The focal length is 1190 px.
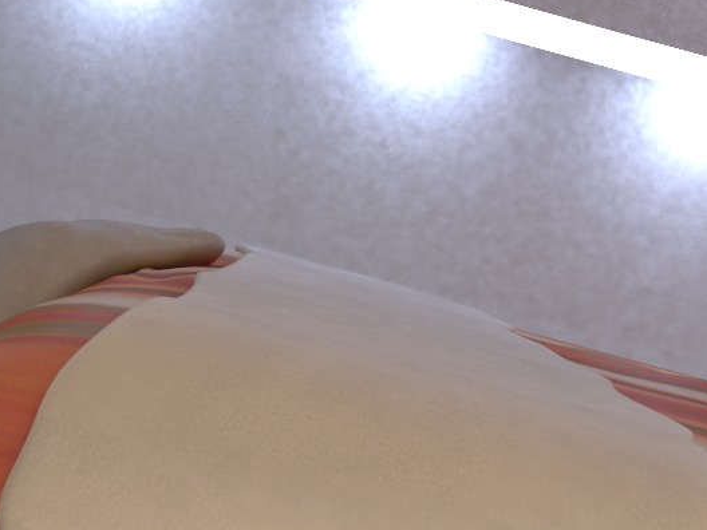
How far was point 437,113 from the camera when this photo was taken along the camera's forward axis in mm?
3769

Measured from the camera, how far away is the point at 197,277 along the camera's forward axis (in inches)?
47.3

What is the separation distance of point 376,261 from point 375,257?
0.04 ft

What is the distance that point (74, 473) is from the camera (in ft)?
2.26

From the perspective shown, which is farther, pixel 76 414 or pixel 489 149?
pixel 489 149

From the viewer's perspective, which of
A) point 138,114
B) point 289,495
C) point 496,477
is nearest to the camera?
point 289,495

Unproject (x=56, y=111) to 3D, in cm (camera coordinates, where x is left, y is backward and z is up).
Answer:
(94, -373, 48)

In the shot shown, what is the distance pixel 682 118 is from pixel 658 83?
0.13 m

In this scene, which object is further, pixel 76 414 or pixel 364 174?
pixel 364 174

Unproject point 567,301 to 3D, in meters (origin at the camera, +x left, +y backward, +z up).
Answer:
(-0.68, -3.81, -0.12)

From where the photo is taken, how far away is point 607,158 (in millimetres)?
3795

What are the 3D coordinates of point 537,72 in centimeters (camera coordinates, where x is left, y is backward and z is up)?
(-58, -378, 61)

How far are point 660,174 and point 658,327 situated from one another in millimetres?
485

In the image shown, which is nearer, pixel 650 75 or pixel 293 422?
pixel 293 422

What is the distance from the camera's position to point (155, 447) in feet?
2.34

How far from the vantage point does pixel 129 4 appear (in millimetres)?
3722

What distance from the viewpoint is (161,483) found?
2.29ft

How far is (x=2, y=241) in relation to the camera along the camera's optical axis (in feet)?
5.87

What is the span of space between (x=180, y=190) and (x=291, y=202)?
354 millimetres

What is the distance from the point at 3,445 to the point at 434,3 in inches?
127

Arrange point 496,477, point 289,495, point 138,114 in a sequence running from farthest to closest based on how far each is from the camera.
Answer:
point 138,114
point 496,477
point 289,495

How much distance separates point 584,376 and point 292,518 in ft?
2.15

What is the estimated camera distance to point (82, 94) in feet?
12.2
